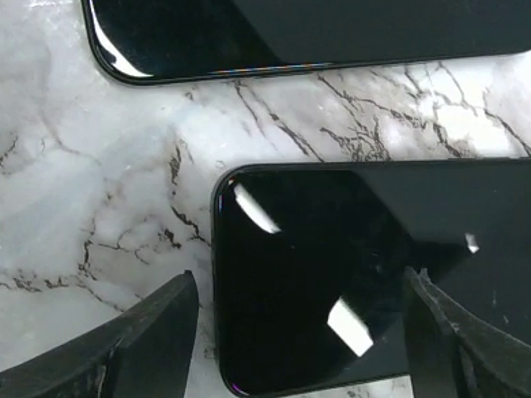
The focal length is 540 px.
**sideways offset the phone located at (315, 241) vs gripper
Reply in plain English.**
My estimate is 0.4 cm to the right.

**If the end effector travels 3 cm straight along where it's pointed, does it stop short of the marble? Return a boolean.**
false

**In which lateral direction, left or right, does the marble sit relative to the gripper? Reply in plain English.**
Confirmed: left.

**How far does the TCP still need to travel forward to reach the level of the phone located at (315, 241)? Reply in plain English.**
Around 1.8 cm to go.

